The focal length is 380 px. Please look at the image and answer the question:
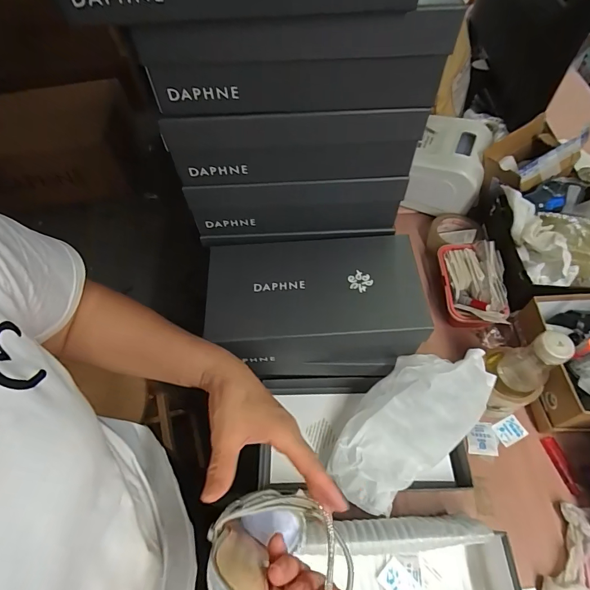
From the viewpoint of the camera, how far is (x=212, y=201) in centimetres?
51.8

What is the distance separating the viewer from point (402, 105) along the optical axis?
16.23 inches

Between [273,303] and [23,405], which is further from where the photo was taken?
[273,303]

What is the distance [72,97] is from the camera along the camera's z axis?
1733 millimetres

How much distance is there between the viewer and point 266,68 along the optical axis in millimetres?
370

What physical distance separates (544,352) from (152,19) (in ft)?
1.819

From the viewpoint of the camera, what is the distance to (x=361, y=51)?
1.161ft

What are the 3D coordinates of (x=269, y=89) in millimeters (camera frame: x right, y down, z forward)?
(-26, -211, 389)

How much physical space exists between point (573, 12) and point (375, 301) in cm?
66.0

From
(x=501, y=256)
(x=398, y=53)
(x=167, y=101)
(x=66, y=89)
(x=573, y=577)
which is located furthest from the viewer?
(x=66, y=89)

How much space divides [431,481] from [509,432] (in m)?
0.150

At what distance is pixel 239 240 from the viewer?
586 mm

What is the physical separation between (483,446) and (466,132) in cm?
60.6

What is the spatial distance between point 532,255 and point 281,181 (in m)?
0.454

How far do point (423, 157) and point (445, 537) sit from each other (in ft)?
2.110

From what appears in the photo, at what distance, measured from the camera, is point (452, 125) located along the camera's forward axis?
0.800 metres

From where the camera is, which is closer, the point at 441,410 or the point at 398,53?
the point at 398,53

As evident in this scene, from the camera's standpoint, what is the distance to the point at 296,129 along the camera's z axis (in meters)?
0.430

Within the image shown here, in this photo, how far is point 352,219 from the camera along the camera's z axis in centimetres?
55.9

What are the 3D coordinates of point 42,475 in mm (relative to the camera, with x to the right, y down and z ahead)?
(-156, 111, 235)

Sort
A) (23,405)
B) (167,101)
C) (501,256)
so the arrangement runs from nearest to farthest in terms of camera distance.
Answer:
(23,405)
(167,101)
(501,256)

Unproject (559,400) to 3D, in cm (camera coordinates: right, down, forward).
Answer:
(38.7, 15.4, 55.6)

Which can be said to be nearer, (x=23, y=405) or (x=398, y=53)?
(x=23, y=405)
